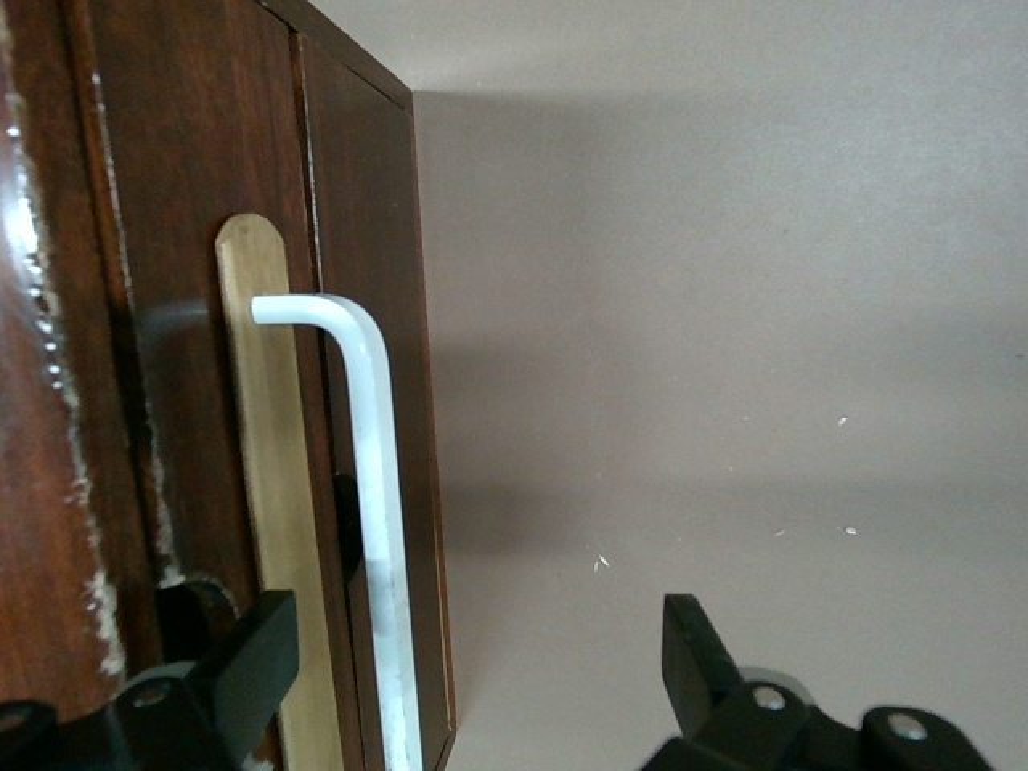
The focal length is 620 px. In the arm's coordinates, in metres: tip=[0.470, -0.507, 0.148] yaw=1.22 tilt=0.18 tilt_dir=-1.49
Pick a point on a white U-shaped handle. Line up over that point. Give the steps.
White U-shaped handle: at (341, 317)
Spot straight below the gripper: (549, 463)
Error right in the picture ≈ -0.032 m
Error up in the picture ≈ 0.082 m
Picture right, in the arm's axes = (cos(yaw), sin(yaw)) = (cos(1.22), sin(1.22)) = (0.344, 0.939)
Picture up, in the arm's axes = (-sin(yaw), cos(yaw)) = (-0.939, 0.344)
Move = error right · picture right + error up · picture up = -0.032 · (0.344, 0.939) + 0.082 · (-0.939, 0.344) = (-0.088, -0.002) m
Goal = tip + move = (0.470, -0.507) + (-0.088, -0.002) = (0.382, -0.509) m
Length of the move = √((-0.088)² + (-0.002)²) = 0.088 m
Already lined up (within 0.02 m)? 0.088 ≥ 0.02, so no
